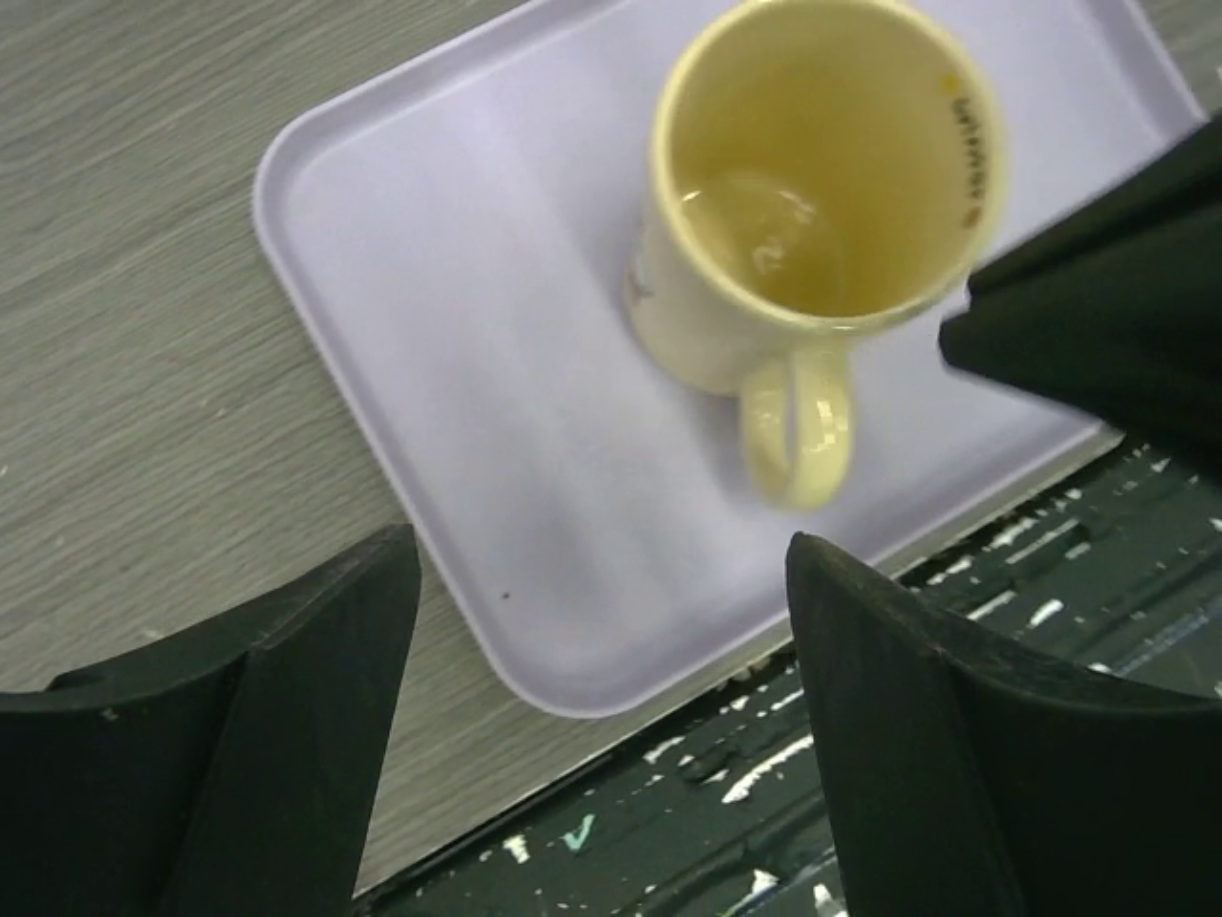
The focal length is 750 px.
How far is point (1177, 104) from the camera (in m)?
0.27
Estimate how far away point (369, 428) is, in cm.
23.8
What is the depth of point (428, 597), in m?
0.25
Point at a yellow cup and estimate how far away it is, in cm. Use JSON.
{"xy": [829, 144], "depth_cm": 21.3}
